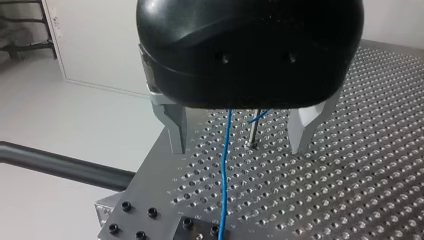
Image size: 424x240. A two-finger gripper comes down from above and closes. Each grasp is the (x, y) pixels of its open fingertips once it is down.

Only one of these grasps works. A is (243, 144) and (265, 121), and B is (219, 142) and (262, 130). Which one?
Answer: A

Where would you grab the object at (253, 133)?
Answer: [[241, 129], [264, 135]]

